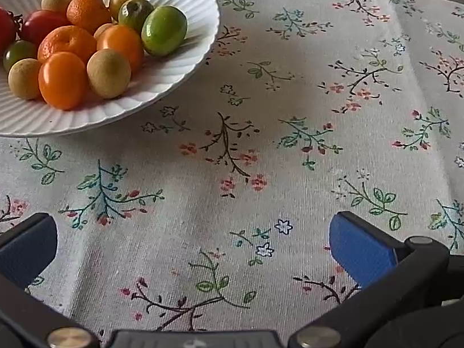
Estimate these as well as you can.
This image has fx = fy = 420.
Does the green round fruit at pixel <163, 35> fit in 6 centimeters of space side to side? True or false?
True

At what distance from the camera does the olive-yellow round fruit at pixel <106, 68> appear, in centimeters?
It's 23.2 centimeters away.

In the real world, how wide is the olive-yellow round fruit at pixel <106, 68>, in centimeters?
2.4 centimeters or so.

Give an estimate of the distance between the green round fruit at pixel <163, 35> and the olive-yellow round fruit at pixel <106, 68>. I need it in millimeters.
Roughly 47 millimeters.

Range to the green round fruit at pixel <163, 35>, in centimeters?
Depth: 25.9 centimeters.

